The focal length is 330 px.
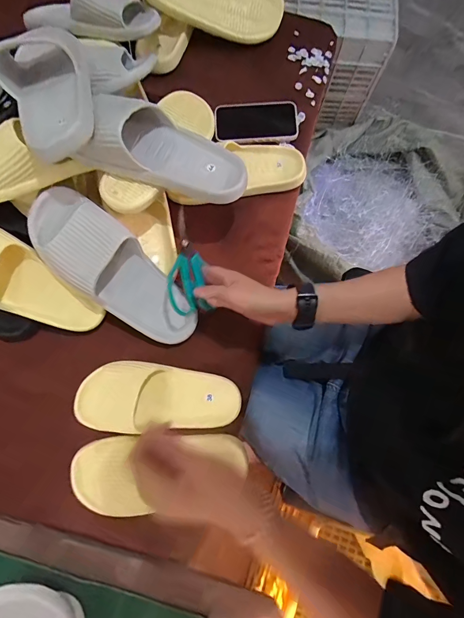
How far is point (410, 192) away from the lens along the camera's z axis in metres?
0.945

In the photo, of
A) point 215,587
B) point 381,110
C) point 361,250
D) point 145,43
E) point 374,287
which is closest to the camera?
point 374,287

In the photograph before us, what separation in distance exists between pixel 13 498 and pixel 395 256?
95.8 cm

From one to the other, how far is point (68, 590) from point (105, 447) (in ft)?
0.636

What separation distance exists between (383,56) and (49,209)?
83.2 cm

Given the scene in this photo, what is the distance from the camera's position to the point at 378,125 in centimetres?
93.6

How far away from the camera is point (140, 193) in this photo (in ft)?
1.537

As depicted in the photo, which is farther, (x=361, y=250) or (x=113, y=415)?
(x=361, y=250)

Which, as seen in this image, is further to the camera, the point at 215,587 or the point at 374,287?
the point at 215,587

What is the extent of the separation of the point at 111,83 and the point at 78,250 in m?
0.274

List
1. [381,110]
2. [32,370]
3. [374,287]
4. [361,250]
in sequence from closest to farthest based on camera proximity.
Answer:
[374,287] → [32,370] → [361,250] → [381,110]

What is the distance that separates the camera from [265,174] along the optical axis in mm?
565

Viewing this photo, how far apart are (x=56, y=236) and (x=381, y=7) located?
2.843 feet

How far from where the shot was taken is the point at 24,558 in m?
0.476

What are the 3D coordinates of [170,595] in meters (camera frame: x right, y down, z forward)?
(-0.085, 0.398, 0.463)

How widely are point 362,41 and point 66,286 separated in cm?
81.3

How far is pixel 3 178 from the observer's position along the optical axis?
17.67 inches

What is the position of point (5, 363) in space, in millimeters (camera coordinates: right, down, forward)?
(-351, 85, 522)

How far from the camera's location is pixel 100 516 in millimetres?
473

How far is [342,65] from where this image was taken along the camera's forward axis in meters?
0.793

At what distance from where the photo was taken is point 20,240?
495mm

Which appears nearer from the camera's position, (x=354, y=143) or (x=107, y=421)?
(x=107, y=421)

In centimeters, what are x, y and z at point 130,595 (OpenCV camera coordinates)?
(-14.1, 39.8, 46.4)
